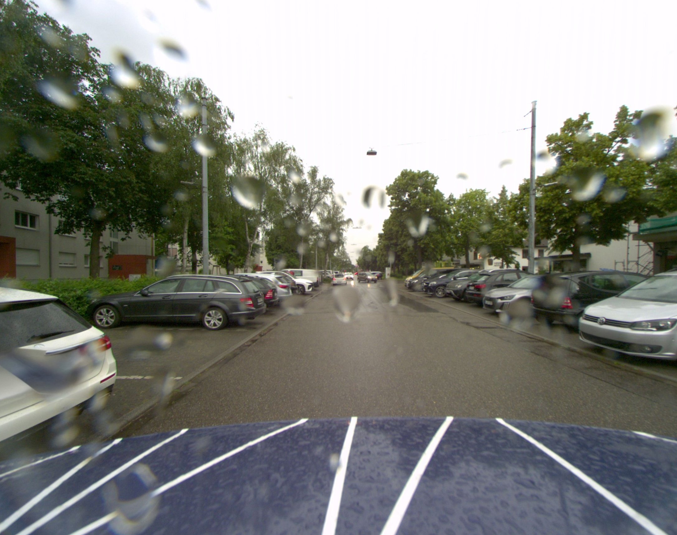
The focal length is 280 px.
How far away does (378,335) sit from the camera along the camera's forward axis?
7322 millimetres

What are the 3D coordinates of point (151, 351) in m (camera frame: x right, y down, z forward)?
(-3.91, 1.78, 6.16)

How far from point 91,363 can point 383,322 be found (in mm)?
7514

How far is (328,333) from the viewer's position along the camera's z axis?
7.74 metres

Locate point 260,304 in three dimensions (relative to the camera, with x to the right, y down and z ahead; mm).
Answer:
(-2287, 1109, 8498)

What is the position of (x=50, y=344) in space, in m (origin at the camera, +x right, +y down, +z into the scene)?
(-2.55, 0.69, 2.65)

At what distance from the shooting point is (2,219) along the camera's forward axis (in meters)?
20.1

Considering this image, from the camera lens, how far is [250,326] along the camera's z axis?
8.99 m

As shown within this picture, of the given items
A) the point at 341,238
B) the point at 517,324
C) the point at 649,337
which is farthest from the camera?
the point at 341,238

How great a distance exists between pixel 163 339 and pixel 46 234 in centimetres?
2493

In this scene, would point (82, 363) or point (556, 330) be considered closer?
point (82, 363)

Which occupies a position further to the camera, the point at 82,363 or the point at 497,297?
the point at 497,297

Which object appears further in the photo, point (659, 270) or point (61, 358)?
point (659, 270)

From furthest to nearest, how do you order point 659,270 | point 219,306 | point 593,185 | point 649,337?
point 659,270
point 593,185
point 219,306
point 649,337

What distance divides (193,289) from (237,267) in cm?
5335

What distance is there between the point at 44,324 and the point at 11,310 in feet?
1.07

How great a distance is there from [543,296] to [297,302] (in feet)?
38.2

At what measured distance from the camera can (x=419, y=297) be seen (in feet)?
60.3

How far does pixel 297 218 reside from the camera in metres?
35.9

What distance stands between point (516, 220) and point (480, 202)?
15.7 m

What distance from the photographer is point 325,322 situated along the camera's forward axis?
9.40 meters

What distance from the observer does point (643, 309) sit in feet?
15.7

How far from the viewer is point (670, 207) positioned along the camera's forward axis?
33.2 feet
